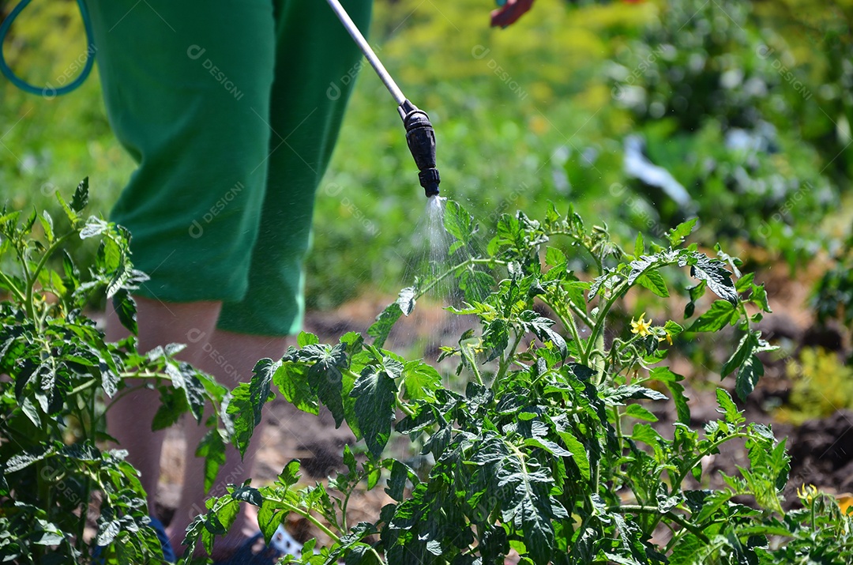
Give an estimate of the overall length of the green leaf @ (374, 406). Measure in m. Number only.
0.08
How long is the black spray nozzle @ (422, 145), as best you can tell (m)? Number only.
0.09
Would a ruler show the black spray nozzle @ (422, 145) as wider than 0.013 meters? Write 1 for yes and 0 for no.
1
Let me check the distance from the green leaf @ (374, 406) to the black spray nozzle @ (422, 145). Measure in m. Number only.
0.26
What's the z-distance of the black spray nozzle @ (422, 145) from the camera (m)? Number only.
1.26
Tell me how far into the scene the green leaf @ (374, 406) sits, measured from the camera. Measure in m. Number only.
1.16
